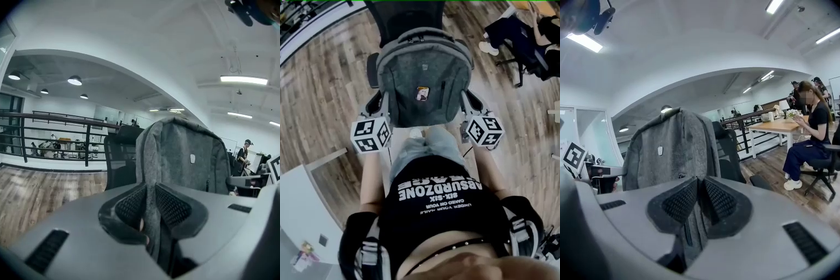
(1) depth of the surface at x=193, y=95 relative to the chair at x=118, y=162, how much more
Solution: 192 centimetres
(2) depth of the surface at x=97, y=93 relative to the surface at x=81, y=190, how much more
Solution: 388 centimetres
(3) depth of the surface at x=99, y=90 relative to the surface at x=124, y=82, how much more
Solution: 77 centimetres
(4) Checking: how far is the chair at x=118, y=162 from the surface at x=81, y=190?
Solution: 94 centimetres
